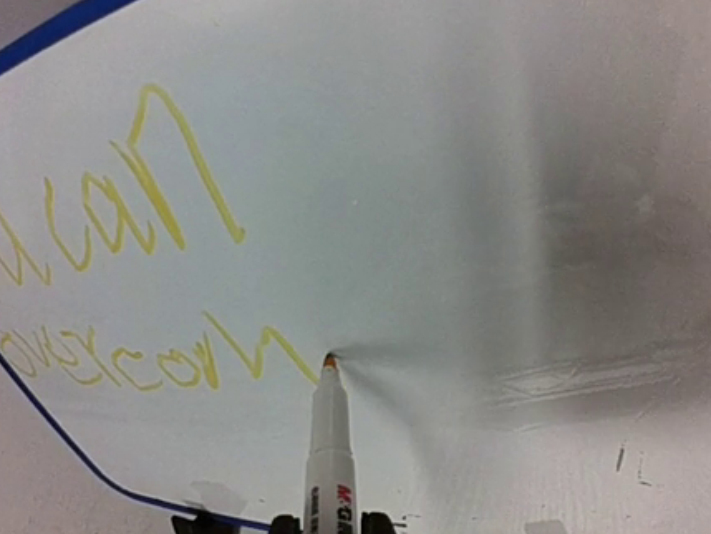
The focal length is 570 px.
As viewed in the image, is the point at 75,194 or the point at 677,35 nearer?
the point at 677,35

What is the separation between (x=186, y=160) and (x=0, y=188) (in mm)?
77

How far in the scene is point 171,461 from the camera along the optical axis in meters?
0.221

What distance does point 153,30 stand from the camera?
10.3 cm

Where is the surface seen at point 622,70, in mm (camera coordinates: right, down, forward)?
(44, -31, 82)

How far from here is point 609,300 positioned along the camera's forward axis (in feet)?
0.362

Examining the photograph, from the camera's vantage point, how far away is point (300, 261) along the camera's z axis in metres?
0.130

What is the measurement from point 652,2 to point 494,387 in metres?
0.094

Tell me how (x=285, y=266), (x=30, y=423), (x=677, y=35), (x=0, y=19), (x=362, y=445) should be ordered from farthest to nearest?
(x=0, y=19) > (x=30, y=423) > (x=362, y=445) > (x=285, y=266) > (x=677, y=35)

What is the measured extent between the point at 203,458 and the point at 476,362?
128 mm

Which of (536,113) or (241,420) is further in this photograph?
(241,420)

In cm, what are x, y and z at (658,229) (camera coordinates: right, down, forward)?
(5.7, -0.7, 9.7)

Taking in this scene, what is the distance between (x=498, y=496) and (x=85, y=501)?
27.0 centimetres

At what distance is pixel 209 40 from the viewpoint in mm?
101

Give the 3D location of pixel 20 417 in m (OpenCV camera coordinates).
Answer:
(-0.252, 0.116, 0.372)

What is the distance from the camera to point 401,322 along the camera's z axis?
13.1cm

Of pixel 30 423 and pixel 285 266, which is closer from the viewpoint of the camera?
pixel 285 266

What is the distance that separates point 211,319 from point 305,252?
4.2cm

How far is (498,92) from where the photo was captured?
9.2 centimetres

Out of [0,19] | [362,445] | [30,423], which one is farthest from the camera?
[0,19]

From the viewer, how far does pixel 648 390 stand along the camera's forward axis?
121 mm

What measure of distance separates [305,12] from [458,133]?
3.4cm

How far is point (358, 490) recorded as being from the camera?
18.5cm
